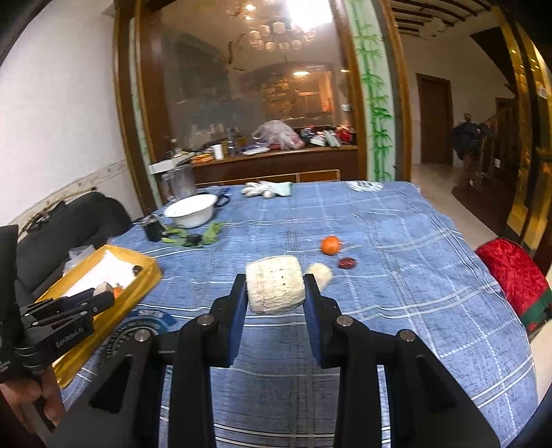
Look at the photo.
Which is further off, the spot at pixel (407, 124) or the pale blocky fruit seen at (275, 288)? spot at pixel (407, 124)
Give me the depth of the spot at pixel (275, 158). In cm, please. 97.9
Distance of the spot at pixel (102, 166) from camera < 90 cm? no
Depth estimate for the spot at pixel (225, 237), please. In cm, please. 45.4
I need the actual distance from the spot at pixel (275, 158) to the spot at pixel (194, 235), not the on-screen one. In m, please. 0.658
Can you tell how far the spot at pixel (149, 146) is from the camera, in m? 1.129
